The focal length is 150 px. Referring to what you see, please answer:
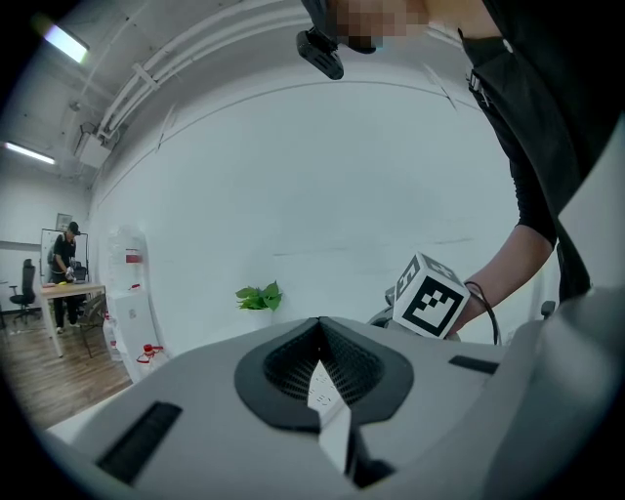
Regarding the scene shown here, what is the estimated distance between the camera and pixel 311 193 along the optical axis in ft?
2.028

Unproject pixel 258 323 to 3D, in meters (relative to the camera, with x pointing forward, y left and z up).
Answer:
(0.536, 0.225, -0.306)

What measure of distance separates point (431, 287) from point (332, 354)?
11.5 cm

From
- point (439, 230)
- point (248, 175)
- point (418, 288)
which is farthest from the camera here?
point (248, 175)

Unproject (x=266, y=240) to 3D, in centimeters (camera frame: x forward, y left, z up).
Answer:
(64.0, 21.5, 3.2)

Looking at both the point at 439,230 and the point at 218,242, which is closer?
the point at 439,230

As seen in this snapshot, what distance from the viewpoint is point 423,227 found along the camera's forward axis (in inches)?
21.64

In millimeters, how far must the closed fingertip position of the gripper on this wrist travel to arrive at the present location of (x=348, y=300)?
519

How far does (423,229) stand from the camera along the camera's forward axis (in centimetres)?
54.9

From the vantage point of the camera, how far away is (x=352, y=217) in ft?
1.945

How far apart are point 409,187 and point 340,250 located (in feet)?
1.387

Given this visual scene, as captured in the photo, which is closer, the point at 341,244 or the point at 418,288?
the point at 418,288

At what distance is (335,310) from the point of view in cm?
58.9

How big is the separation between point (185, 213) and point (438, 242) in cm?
135.7

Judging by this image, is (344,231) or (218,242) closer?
(344,231)

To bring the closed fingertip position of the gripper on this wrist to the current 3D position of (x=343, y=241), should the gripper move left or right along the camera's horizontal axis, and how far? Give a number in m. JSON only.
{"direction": "right", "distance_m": 0.111}

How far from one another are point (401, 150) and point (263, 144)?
0.695m

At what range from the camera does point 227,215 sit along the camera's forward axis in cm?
67.2

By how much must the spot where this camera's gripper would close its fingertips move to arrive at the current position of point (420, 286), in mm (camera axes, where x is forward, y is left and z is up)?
(18, -99, 14)

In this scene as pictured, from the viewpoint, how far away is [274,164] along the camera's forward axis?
2.120 ft

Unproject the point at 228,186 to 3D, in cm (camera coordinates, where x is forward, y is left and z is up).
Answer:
(68.0, 45.4, 32.7)

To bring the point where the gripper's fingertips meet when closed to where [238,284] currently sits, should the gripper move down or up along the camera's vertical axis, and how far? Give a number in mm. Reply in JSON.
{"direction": "down", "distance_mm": 123}

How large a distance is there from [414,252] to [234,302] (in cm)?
85.5

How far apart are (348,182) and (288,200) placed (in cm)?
27.2

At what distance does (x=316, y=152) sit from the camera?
0.618 metres

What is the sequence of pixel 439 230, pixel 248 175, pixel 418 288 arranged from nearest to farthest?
1. pixel 418 288
2. pixel 439 230
3. pixel 248 175

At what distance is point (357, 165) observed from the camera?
59.1 cm
